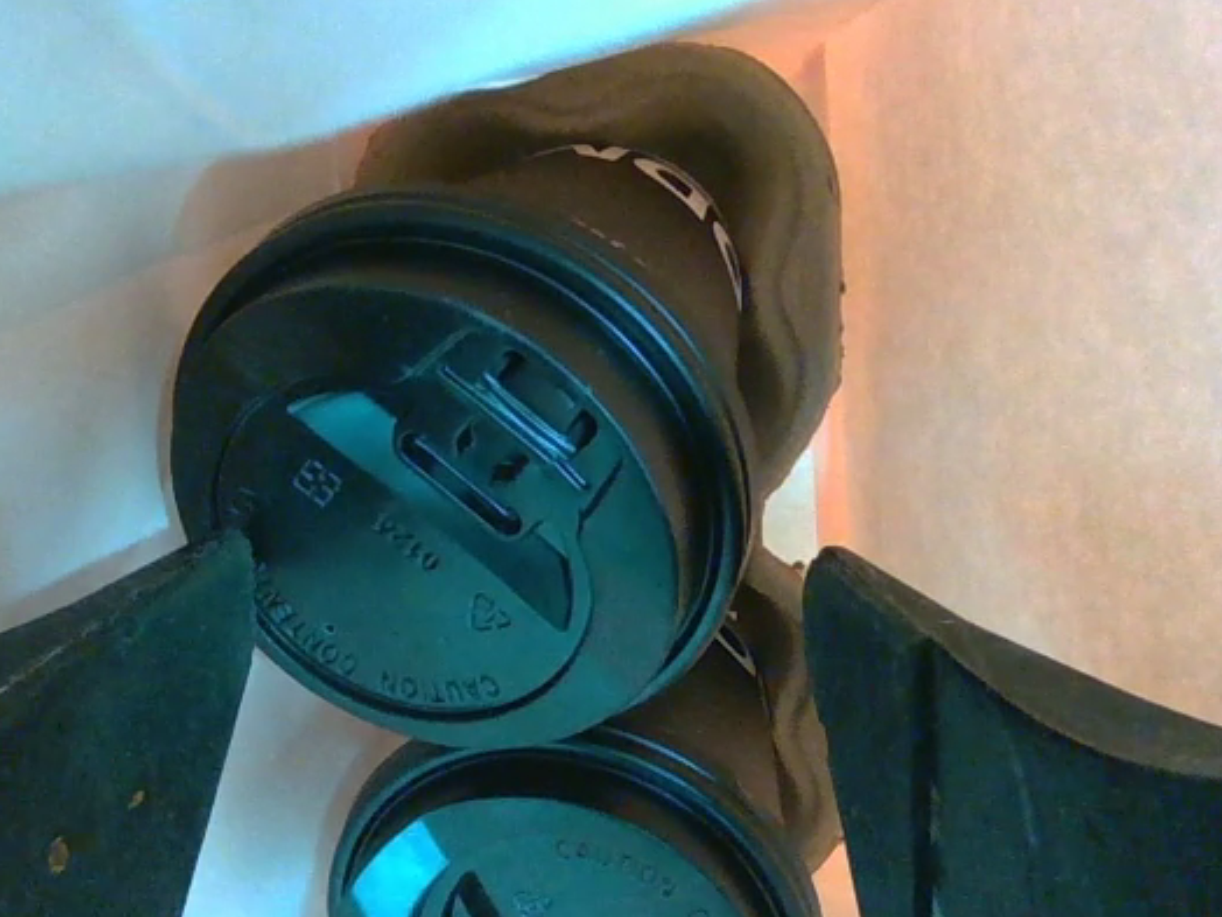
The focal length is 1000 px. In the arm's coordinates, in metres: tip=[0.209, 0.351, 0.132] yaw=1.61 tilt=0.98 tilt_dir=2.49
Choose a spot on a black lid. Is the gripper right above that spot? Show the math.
Black lid: pixel (455, 416)
Where the gripper would land: (526, 556)
Gap right in the picture ≈ -0.014 m
Gap up in the picture ≈ 0.024 m
Picture right, in the arm's axes = (cos(yaw), sin(yaw)) = (cos(1.61), sin(1.61)) = (-0.039, 0.999)
Picture up, in the arm's axes = (-sin(yaw), cos(yaw)) = (-0.999, -0.039)
Move = gap right * picture right + gap up * picture up = -0.014 * (-0.039, 0.999) + 0.024 * (-0.999, -0.039) = (-0.023, -0.015) m
Goal = tip + move = (0.209, 0.351) + (-0.023, -0.015) = (0.186, 0.336) m
Length of the move = sqrt((-0.023)^2 + (-0.015)^2) = 0.027 m
Lined up (within 0.02 m)? 0.027 >= 0.02, so no
